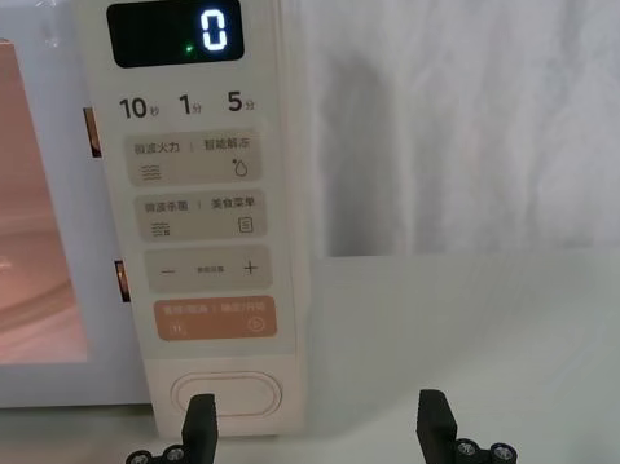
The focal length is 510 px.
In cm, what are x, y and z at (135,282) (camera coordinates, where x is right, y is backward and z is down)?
(-8.3, -24.0, 2.4)

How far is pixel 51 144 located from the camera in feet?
0.711

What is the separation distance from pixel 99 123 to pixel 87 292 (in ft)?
0.278

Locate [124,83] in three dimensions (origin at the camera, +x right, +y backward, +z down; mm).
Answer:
(-76, -207, -61)

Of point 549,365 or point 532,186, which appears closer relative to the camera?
point 549,365

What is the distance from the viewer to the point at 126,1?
0.195m

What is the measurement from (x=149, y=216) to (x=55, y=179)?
0.146ft

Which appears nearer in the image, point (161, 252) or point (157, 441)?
point (161, 252)

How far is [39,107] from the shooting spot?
0.211 metres

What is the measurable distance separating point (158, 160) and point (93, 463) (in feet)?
0.586

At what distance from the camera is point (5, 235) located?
0.471 metres

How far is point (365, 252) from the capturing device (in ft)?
2.014

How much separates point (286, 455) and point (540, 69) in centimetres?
46.9

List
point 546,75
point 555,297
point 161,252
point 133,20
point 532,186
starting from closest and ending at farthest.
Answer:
point 133,20, point 161,252, point 555,297, point 546,75, point 532,186

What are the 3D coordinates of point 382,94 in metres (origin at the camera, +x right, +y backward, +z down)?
(0.077, -0.550, -0.147)

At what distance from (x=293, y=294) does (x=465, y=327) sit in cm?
19.9

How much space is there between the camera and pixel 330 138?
56.9 centimetres

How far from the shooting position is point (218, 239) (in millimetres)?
232

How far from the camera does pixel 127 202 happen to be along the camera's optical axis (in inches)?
8.86

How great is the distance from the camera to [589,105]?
1.818ft

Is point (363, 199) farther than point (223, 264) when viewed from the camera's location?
Yes

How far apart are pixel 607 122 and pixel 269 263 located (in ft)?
1.601

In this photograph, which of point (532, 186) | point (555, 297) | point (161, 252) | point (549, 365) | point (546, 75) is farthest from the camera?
point (532, 186)
